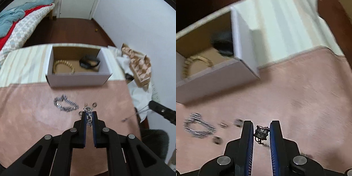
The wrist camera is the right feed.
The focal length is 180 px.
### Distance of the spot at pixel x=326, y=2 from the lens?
The spot at pixel x=326, y=2 sits about 866 mm away.

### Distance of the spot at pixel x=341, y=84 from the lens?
The spot at pixel x=341, y=84 sits about 250 mm away.

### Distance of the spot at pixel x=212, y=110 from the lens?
The spot at pixel x=212, y=110 sits about 314 mm away.

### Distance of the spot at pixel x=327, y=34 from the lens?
The spot at pixel x=327, y=34 sits about 326 mm away.

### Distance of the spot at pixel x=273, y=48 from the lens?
The spot at pixel x=273, y=48 sits about 315 mm away.

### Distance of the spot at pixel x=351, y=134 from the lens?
The spot at pixel x=351, y=134 sits about 218 mm away.

